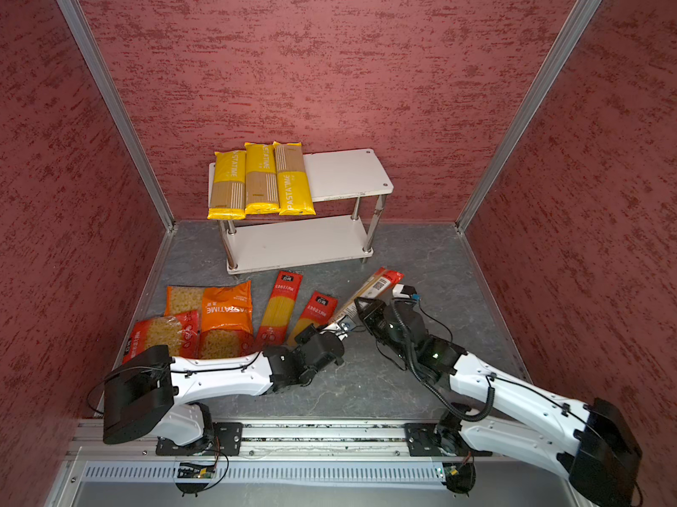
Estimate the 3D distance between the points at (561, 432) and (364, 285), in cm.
47.1
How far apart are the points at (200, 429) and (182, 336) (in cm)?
29.3
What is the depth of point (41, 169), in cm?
65.6
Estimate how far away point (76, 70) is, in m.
0.76
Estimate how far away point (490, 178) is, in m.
1.08
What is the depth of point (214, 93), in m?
0.87
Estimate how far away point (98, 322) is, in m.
0.85
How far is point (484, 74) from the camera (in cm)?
83.8
